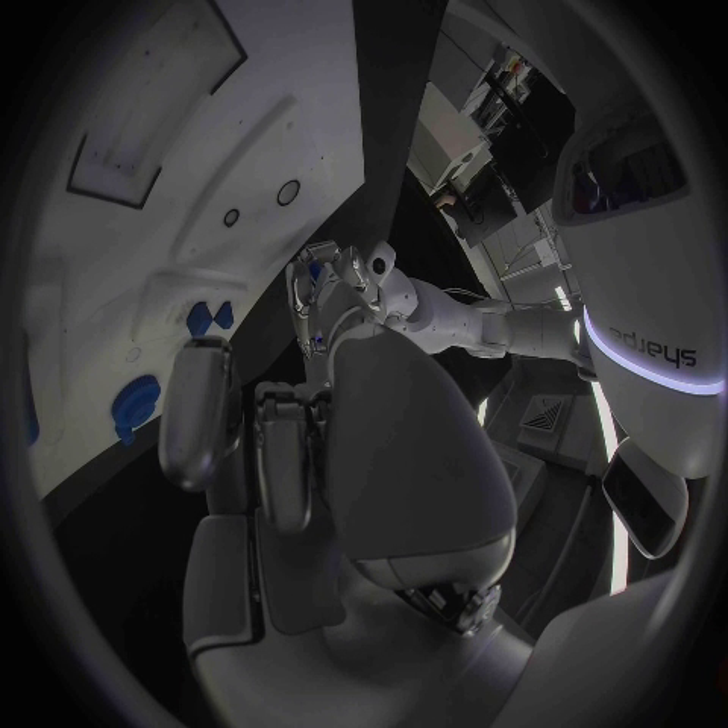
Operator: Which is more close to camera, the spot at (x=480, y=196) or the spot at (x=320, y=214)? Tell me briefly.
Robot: That's the spot at (x=320, y=214).
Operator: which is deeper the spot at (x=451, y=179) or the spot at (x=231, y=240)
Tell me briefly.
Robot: The spot at (x=451, y=179) is more distant.
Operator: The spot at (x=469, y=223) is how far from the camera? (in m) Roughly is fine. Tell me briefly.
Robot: Close to 1.5 m.
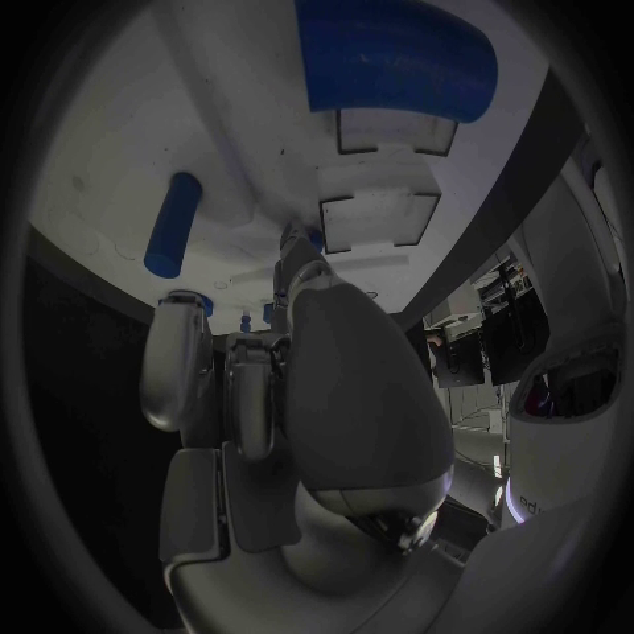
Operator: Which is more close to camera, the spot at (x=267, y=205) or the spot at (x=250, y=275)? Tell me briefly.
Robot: That's the spot at (x=267, y=205).
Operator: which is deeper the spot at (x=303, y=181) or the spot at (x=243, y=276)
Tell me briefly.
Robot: The spot at (x=243, y=276) is more distant.
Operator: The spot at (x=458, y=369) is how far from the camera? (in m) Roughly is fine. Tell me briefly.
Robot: Close to 1.3 m.
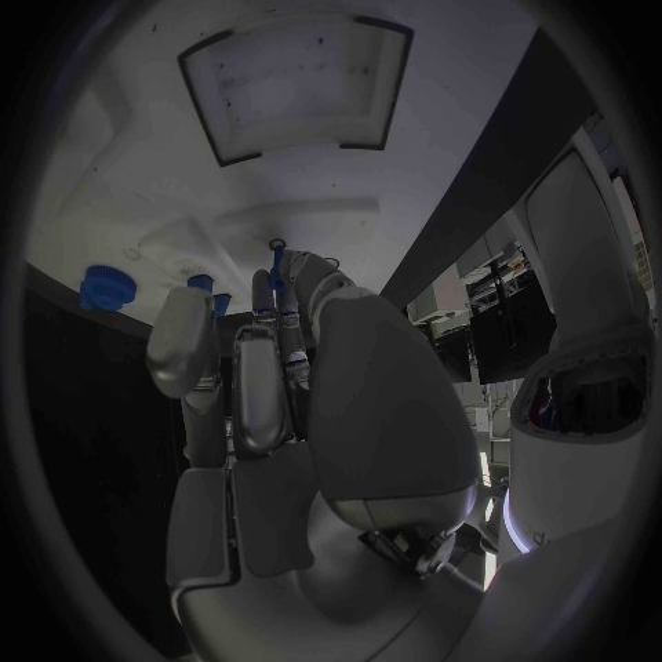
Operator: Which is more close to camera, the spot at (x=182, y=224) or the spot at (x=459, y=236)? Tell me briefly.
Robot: That's the spot at (x=182, y=224).
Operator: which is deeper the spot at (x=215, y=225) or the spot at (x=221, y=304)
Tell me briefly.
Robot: The spot at (x=221, y=304) is more distant.
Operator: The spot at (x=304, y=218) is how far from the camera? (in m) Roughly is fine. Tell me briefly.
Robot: Close to 0.1 m.
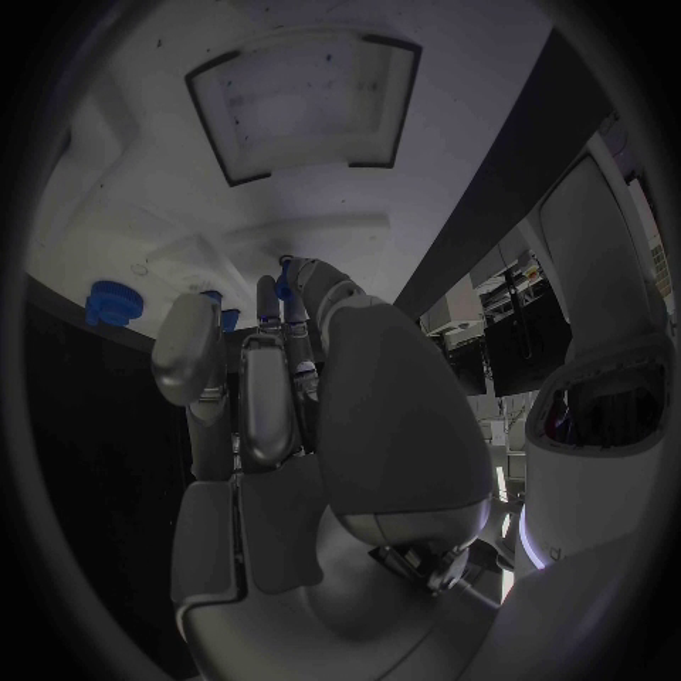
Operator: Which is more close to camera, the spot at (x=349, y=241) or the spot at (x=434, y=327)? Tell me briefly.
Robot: That's the spot at (x=349, y=241).
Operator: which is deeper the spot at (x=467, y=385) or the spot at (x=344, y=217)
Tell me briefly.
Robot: The spot at (x=467, y=385) is more distant.
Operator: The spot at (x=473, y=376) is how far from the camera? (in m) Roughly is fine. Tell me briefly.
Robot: Close to 1.3 m.
